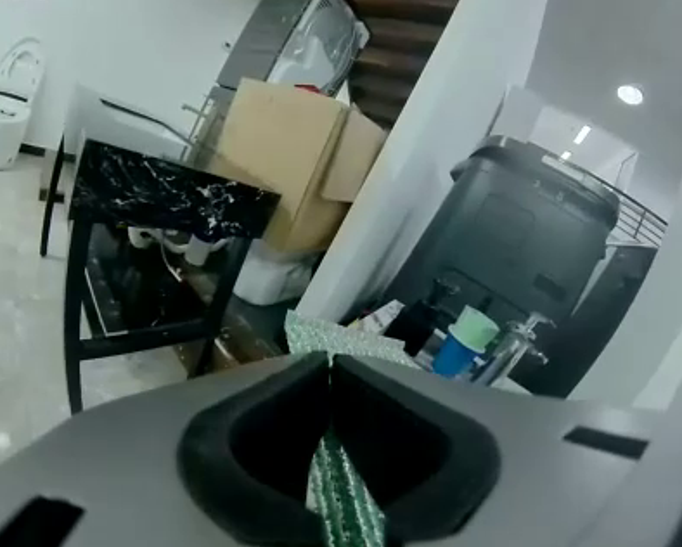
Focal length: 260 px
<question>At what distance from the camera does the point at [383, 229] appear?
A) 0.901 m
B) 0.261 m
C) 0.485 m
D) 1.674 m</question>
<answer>A) 0.901 m</answer>
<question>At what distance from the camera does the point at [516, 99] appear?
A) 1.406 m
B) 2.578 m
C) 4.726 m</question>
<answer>A) 1.406 m</answer>
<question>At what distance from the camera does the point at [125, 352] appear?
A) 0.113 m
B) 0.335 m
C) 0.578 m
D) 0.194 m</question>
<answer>C) 0.578 m</answer>
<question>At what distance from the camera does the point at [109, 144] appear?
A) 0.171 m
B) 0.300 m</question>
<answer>B) 0.300 m</answer>
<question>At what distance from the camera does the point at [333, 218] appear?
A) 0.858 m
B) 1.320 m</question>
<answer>A) 0.858 m</answer>
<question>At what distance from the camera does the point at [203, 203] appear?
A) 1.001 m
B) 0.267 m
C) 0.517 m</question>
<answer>C) 0.517 m</answer>
